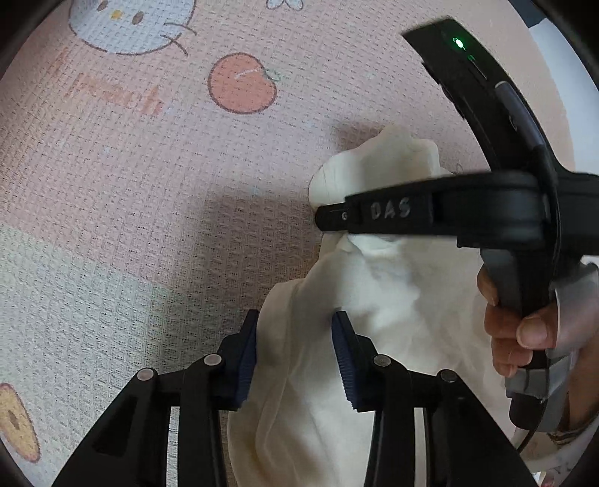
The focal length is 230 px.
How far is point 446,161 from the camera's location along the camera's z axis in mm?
235

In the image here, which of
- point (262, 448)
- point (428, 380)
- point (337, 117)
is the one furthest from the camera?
point (337, 117)

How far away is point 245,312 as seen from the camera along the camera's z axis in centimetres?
13.3

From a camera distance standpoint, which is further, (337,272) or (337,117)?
(337,117)

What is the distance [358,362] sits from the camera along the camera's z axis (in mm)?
83

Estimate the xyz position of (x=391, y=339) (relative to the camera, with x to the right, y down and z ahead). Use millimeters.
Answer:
(72, 67, 157)

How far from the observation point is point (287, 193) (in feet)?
0.565

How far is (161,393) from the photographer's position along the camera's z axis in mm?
61

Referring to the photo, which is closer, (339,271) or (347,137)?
(339,271)

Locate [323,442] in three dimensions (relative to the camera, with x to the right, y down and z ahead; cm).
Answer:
(1.7, 12.3, 11.0)

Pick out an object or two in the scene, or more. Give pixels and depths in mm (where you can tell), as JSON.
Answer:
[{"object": "cream-white garment", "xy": [389, 295], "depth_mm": 161}, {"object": "pink mat", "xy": [142, 195], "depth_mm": 130}, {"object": "white floor", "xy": [562, 75]}]

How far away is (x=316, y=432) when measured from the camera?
110 mm

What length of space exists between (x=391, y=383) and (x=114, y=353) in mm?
140

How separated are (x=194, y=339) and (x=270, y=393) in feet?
0.178

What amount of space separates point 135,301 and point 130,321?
0.012 metres

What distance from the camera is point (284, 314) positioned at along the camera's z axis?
5.07 inches

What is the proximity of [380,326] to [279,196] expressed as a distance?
0.400 feet

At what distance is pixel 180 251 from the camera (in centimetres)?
13.0
